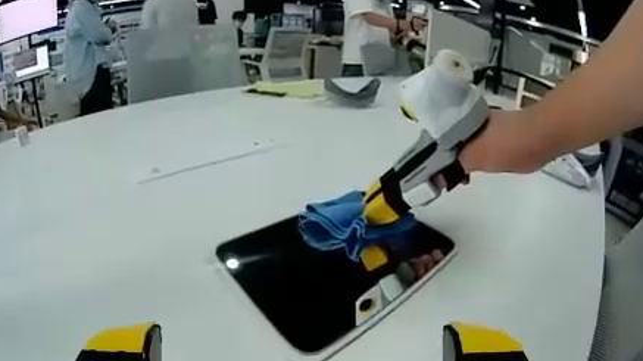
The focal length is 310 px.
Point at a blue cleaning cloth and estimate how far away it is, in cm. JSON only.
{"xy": [331, 224], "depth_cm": 33.3}
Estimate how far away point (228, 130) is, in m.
0.663
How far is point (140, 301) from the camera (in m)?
0.249
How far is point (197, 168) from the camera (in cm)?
49.1
